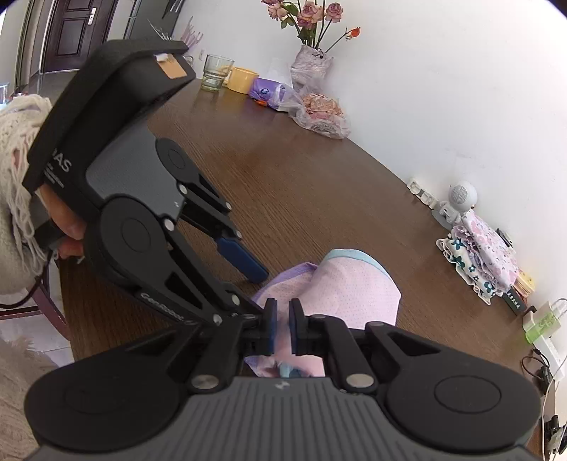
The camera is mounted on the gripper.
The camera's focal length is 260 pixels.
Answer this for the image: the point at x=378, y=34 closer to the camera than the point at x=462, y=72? nope
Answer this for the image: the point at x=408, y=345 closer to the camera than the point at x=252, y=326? yep
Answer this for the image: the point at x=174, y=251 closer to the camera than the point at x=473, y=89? yep
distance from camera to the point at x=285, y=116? 71.0 cm
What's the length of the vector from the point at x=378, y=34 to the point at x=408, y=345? 97.4 cm
